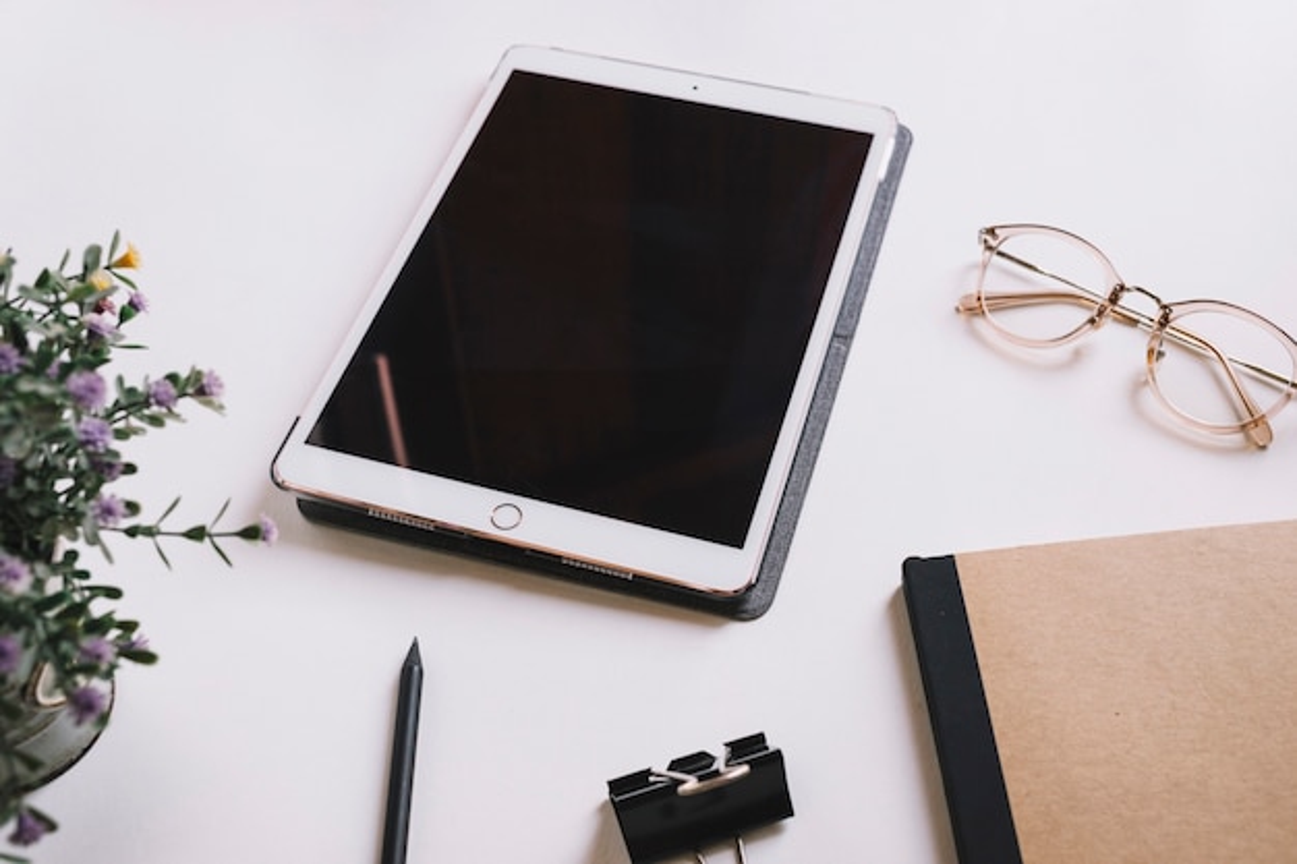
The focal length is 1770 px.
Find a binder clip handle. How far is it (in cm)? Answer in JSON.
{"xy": [705, 782], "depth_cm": 61.0}
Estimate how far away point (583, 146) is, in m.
0.78
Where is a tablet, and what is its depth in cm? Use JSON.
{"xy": [601, 322], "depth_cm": 72.4}
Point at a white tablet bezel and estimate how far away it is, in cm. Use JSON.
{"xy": [558, 519], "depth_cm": 67.2}
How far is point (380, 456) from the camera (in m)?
0.69
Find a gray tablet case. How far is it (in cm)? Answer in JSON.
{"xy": [792, 492], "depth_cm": 69.0}
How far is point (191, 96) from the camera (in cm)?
84.6
